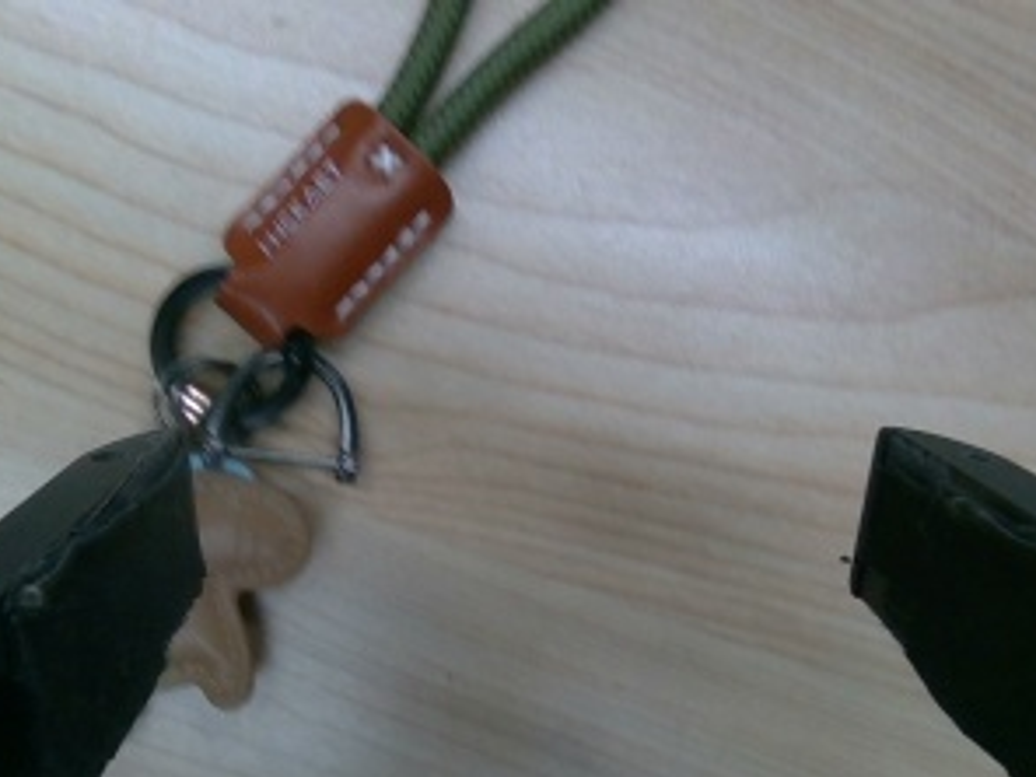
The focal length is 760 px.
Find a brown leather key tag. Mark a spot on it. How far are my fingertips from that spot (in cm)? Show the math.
Where the fingertips would meet: at (524, 463), depth ≈ 11.2 cm
Brown leather key tag: at (334, 229), depth ≈ 11.9 cm
Forward = object depth - fingertip depth = 11.9 - 11.2 = 0.7 cm
Right of the fingertips ≈ -2.9 cm
Down from the fingertips ≈ -3.6 cm
Total distance = sqrt(forward^2 + right^2 + down^2) = sqrt(0.7^2 + (-2.9)^2 + (-3.6)^2) = 4.7 cm
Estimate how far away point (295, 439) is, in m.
0.13
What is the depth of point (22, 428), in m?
0.13
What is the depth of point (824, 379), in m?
0.14
